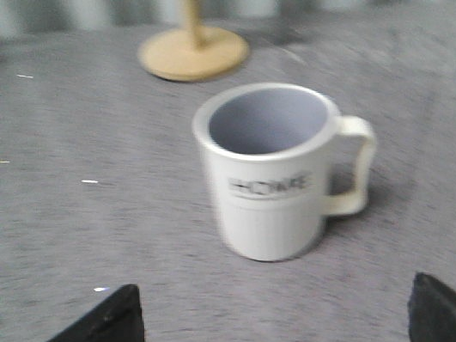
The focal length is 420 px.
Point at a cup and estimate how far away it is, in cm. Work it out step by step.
Position in the image: (264, 135)
Edge pixels: (270, 82), (313, 244)
Apparent size = √((313 - 270)² + (244 - 82)²) = 168 px
Physical size ≈ 11.5 cm
Depth = focal length · physical size / apparent size = 420 · 11.5 / 168 = 28.8 cm
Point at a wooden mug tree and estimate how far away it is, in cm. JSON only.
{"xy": [197, 51], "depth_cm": 51.1}
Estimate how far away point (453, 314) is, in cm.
9.0
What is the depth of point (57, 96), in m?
0.475
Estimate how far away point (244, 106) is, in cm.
28.2
